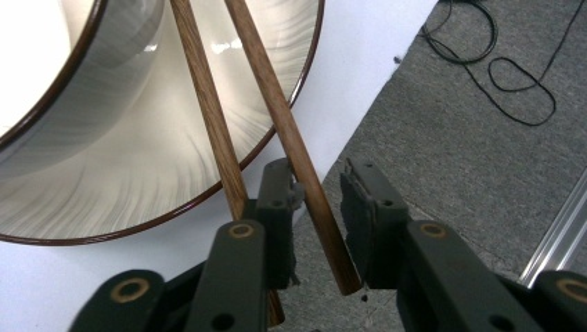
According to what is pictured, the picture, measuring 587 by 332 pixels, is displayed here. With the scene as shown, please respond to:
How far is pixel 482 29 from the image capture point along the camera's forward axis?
0.803 meters

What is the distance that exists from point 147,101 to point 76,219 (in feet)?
0.175

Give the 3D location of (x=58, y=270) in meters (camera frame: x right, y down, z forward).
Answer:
(-0.104, 0.046, 0.132)

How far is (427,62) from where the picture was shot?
79.9cm

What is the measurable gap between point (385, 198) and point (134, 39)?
79mm

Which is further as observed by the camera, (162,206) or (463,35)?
(463,35)

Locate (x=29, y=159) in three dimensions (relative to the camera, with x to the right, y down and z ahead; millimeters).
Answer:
(-66, -2, 75)

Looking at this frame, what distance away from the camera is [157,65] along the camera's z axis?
127mm

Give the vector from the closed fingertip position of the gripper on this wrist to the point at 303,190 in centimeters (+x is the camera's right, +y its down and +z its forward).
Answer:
(-0.6, -0.1, -2.2)

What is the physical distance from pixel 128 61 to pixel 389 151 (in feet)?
2.530

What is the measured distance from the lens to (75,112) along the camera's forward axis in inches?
2.88

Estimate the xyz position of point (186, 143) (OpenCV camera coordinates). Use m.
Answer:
(-0.044, -0.010, 0.125)

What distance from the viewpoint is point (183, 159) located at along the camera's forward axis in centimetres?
12.3

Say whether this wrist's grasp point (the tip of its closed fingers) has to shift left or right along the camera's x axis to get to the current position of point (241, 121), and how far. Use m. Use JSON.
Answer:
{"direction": "left", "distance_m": 0.030}

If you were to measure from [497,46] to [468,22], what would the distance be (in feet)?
0.331

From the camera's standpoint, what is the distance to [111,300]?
53 mm

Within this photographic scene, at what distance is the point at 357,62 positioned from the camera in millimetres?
139

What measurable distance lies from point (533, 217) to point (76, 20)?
1014 mm

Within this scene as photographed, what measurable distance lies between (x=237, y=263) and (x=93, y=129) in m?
0.064

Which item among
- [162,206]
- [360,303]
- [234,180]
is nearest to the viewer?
[234,180]

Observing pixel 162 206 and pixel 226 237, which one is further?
pixel 162 206

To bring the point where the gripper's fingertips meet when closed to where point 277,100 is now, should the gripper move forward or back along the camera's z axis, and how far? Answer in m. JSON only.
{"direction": "back", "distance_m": 0.021}

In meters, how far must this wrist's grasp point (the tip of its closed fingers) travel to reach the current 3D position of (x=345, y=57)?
0.067

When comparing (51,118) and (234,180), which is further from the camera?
(234,180)

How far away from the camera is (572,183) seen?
0.799 meters

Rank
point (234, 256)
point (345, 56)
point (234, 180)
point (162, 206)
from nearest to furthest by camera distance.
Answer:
point (234, 256), point (234, 180), point (162, 206), point (345, 56)

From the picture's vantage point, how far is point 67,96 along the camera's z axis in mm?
66
